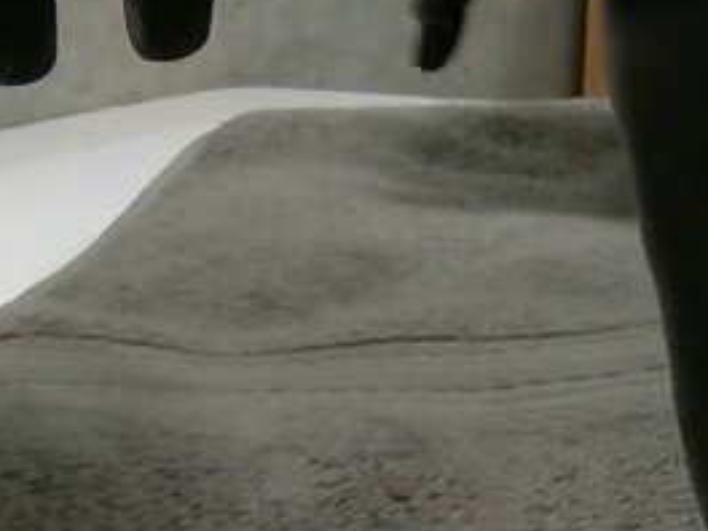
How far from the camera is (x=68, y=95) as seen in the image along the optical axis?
2.764 ft

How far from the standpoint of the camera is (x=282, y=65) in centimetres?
102.1

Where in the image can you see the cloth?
[371, 467]

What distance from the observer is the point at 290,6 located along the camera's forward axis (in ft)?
3.34

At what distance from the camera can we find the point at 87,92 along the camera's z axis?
33.68 inches
